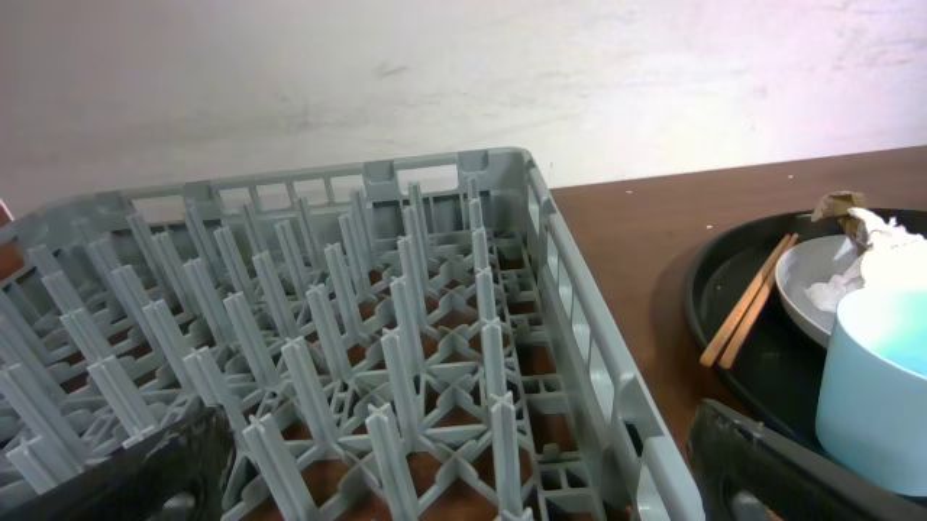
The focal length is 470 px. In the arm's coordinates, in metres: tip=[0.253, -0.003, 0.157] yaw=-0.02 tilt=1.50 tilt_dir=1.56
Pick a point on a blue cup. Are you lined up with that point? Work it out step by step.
Blue cup: at (871, 424)
Spot straight below the gripper: below the picture
Gap right in the picture ≈ 0.184 m
Gap up in the picture ≈ 0.090 m
Picture right, in the arm's axes = (cos(yaw), sin(yaw)) = (cos(-0.02), sin(-0.02)) = (1.000, -0.020)
Picture up, in the arm's axes = (-sin(yaw), cos(yaw)) = (0.020, 1.000)
Move = gap right * picture right + gap up * picture up = 0.184 * (1.000, -0.020) + 0.090 * (0.020, 1.000) = (0.186, 0.086) m
Target = tip + move = (0.253, -0.003) + (0.186, 0.086) = (0.439, 0.083) m
Distance to move = sqrt(0.186^2 + 0.086^2) = 0.205 m
Lined up (within 0.02 m)? 0.205 >= 0.02, so no
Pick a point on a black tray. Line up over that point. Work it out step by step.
Black tray: at (774, 375)
Spot straight below the gripper: below the picture
Gap right in the picture ≈ 0.193 m
Gap up in the picture ≈ 0.168 m
Picture right, in the arm's axes = (cos(yaw), sin(yaw)) = (cos(-0.02), sin(-0.02)) = (1.000, -0.020)
Picture up, in the arm's axes = (-sin(yaw), cos(yaw)) = (0.020, 1.000)
Move = gap right * picture right + gap up * picture up = 0.193 * (1.000, -0.020) + 0.168 * (0.020, 1.000) = (0.196, 0.164) m
Target = tip + move = (0.253, -0.003) + (0.196, 0.164) = (0.449, 0.161) m
Distance to move = sqrt(0.196^2 + 0.164^2) = 0.256 m
Already lined up (within 0.02 m)? 0.256 >= 0.02, so no
